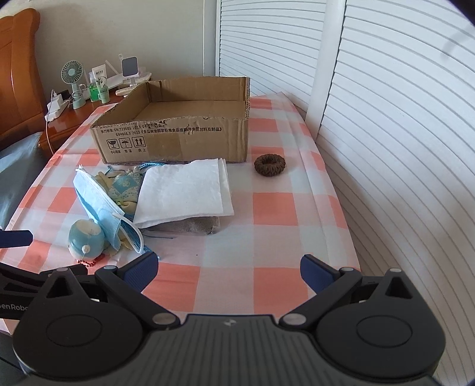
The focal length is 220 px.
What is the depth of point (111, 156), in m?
0.332
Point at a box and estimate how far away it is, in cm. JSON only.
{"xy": [183, 118], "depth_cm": 28.2}
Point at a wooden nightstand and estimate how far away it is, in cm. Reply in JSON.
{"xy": [63, 126], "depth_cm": 59.0}
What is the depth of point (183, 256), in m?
0.237
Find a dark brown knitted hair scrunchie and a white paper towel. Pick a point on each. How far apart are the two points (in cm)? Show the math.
Dark brown knitted hair scrunchie: pixel (269, 165), depth ≈ 32.0 cm
White paper towel: pixel (195, 189), depth ≈ 25.1 cm
Difference in the image plane ≈ 10.5 cm
Depth difference = 32.0 - 25.1 = 6.9 cm
Straight-line distance = √(difference in the image plane² + depth difference²) = √(10.5² + 6.9²) = 12.6 cm
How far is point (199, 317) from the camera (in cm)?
6.2
